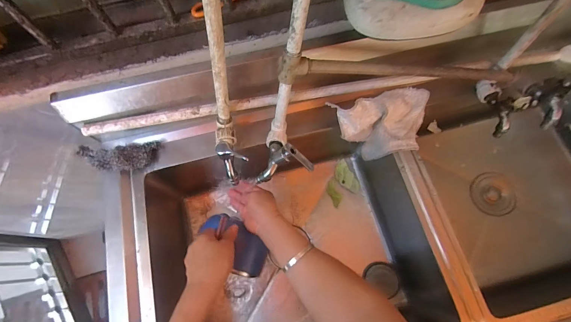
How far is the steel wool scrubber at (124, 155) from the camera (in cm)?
53.2
